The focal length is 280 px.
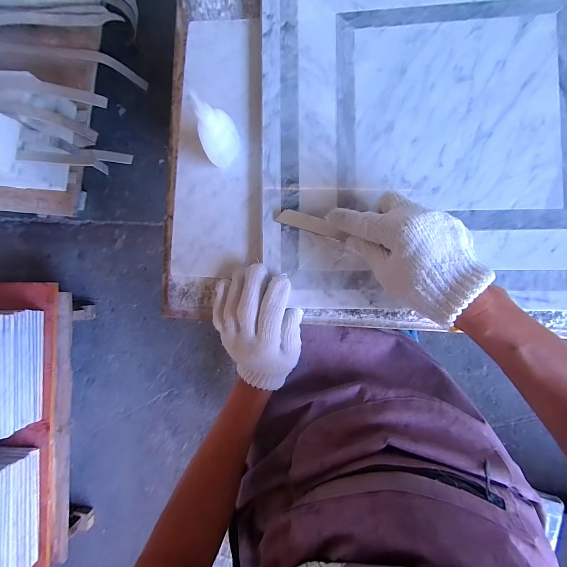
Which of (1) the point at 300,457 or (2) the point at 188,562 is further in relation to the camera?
(1) the point at 300,457

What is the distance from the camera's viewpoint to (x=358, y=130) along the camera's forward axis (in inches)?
11.88

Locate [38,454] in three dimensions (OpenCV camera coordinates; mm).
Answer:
(-898, 627, 1042)

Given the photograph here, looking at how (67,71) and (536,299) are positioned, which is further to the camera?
(67,71)

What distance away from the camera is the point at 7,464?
0.967 meters

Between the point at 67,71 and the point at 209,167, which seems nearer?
the point at 209,167

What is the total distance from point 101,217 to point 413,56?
130.2cm

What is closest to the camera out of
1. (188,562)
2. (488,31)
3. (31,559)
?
(188,562)

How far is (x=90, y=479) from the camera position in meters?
1.179

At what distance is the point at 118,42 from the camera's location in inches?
43.44

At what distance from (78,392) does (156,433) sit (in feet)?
1.187

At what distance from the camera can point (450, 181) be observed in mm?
293

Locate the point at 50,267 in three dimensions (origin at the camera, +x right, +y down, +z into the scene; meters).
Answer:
(-0.994, -0.070, 1.210)

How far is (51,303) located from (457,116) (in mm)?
1366

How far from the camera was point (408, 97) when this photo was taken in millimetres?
299

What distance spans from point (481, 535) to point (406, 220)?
288 mm

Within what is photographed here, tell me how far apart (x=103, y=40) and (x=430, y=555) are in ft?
5.267

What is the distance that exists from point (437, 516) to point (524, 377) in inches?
6.13

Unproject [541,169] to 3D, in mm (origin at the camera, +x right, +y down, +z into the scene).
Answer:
(258, -114, 284)

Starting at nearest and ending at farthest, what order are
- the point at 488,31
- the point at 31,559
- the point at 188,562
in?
1. the point at 188,562
2. the point at 488,31
3. the point at 31,559

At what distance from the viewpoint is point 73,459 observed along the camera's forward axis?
3.762ft

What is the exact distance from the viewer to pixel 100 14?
1.016 meters

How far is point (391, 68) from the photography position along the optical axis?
0.301m
